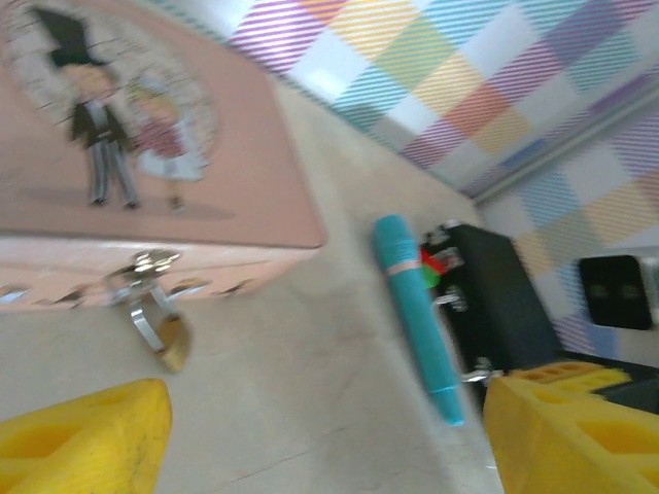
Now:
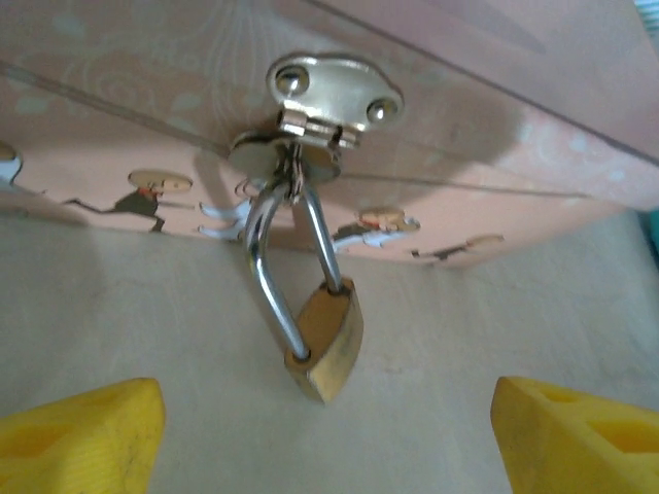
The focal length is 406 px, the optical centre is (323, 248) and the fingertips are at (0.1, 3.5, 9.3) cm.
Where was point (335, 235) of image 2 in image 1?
[170, 292]
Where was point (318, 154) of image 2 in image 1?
[150, 273]
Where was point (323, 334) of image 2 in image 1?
[170, 338]
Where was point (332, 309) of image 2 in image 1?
[171, 326]
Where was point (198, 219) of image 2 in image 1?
[100, 298]
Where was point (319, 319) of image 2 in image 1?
[166, 332]
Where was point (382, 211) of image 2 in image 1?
[188, 280]
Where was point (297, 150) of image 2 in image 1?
[143, 272]
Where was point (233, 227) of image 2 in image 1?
[116, 298]
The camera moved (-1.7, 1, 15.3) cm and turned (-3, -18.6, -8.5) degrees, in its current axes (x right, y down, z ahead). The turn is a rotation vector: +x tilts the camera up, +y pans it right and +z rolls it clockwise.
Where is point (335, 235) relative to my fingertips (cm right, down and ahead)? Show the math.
Same point in image 1: (170, 292)
Lens distortion: small, but there's too little parallax to triangulate reliably
Depth by eye: about 12.5 cm
Right of the camera = (x - centre x) * depth / focal length = (335 - 323) * 12.5 / 406 = 0.4 cm
Down from the camera = (y - centre y) * depth / focal length = (235 - 248) * 12.5 / 406 = -0.4 cm
Offset = (right, down, depth) - fingertips = (0.4, -0.4, 12.5) - (0.1, 3.5, 9.3) = (0.3, -3.9, 3.2) cm
Is that point where the fingertips would close? no
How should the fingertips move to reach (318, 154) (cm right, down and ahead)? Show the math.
Same point in image 1: (150, 273)
Lens distortion: small
Without the rotation = (150, 273) rotated by (3, 18.6, 8.5) degrees = (291, 236)
Shift in y = 236 - 154 = 82 px
Pixels from centre = 236 - 248 = -12 px
Depth = (focal length * move down - pixels from centre * move ahead) / shift = (406 * 1 - (-12) * 15.3) / 82 = (406 - (-183.6)) / 82 = 589.6 / 82 = 7.2 cm
Right of the camera = (x - centre x) * depth / focal length = (318 - 323) * 7.2 / 406 = -0.1 cm
Down from the camera = (y - centre y) * depth / focal length = (154 - 248) * 7.2 / 406 = -1.7 cm
Offset = (right, down, depth) - fingertips = (-0.1, -1.7, 7.2) - (0.1, 3.5, 9.3) = (-0.2, -5.2, -2.1) cm
Is that point where the fingertips would close? no
